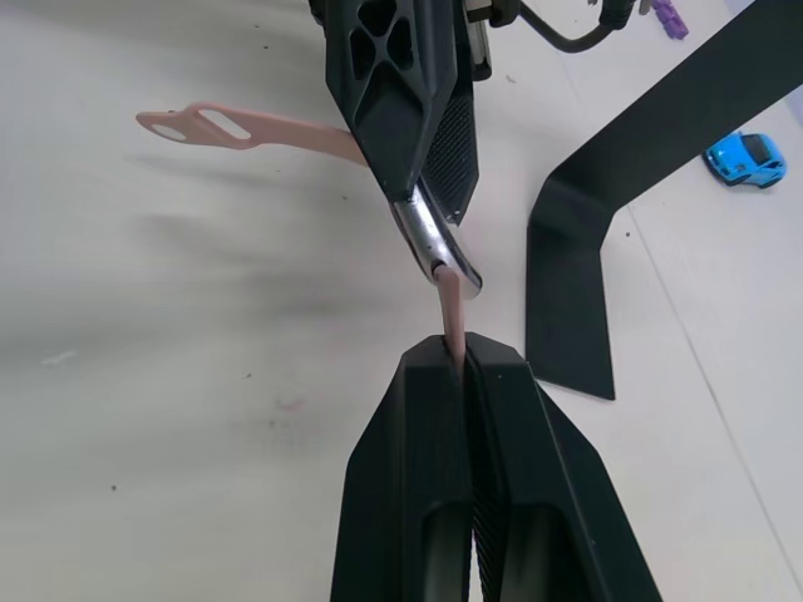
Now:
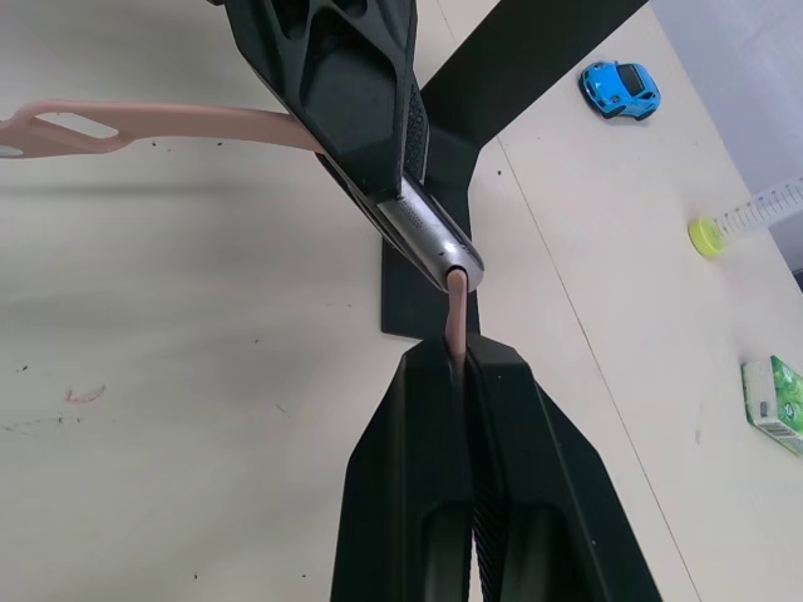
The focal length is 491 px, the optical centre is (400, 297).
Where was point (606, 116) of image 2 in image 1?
[729, 183]
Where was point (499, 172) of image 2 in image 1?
[628, 234]
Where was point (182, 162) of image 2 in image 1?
[365, 215]
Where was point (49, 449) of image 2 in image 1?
[265, 445]
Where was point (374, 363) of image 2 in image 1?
hidden
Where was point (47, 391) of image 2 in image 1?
[264, 397]
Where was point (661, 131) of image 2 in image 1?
[788, 198]
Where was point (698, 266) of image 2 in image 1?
out of view
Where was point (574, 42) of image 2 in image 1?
[720, 117]
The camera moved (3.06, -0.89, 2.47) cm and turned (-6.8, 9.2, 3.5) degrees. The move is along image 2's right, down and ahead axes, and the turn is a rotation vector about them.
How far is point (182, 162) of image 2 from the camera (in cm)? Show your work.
Match in image 1: (365, 215)
Lens distortion: small
With the camera's turn undone = (365, 215) rotated by (6.8, -9.2, -3.5) degrees = (275, 155)
Shift in x = 275 - 182 = 93 px
Pixels from centre = 275 - 400 = -125 px
Depth = (focal length × move right - pixels from centre × move ahead) / shift = (491 × 3.06 - (-125) × 2.47) / 93 = (1502.46 - (-308.75)) / 93 = 1811.21 / 93 = 19.5 cm
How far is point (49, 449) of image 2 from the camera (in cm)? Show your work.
Match in image 1: (265, 445)
Lens distortion: small
With the camera's turn undone = (265, 445) rotated by (6.8, -9.2, -3.5) degrees = (189, 400)
Shift in x = 189 - 49 = 140 px
Pixels from centre = 189 - 400 = -211 px
Depth = (focal length × move right - pixels from centre × move ahead) / shift = (491 × 3.06 - (-211) × 2.47) / 140 = (1502.46 - (-521.17)) / 140 = 2023.63 / 140 = 14.5 cm
